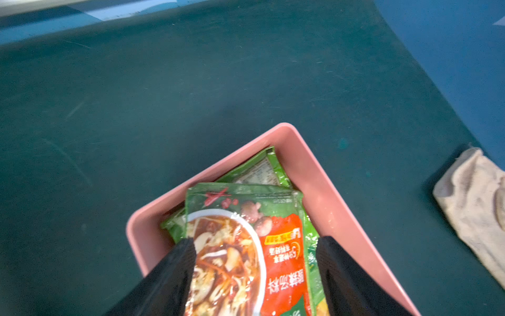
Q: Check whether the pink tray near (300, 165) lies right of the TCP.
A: Yes.
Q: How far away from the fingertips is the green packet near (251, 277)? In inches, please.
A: Around 2.8 inches, I'd say.
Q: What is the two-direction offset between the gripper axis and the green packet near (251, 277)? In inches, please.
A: It's 0.2 inches left and 2.5 inches down in the gripper's frame.
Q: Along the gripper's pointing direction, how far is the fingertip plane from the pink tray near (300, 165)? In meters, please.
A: Around 0.099 meters forward.
